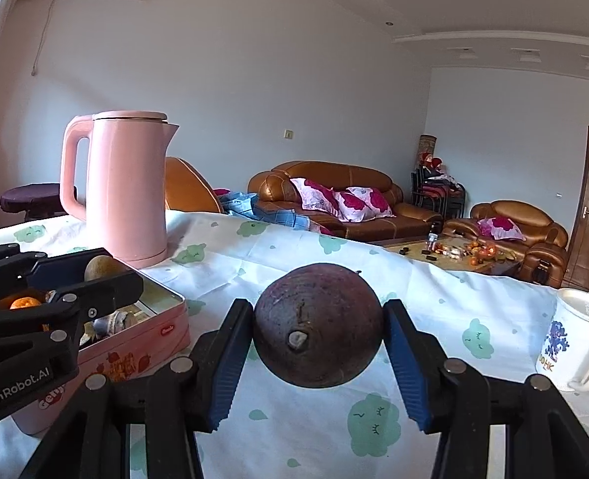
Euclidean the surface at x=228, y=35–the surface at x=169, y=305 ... 279.3 centimetres.
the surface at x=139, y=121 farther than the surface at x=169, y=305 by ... 7.2 centimetres.
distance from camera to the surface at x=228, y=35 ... 226.9 centimetres.
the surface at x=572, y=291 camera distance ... 24.3 centimetres.
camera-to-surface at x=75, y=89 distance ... 168.7 centimetres.
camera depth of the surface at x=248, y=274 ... 43.9 centimetres.
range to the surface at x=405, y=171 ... 424.2 centimetres.
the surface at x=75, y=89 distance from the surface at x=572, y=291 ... 278.1 centimetres.
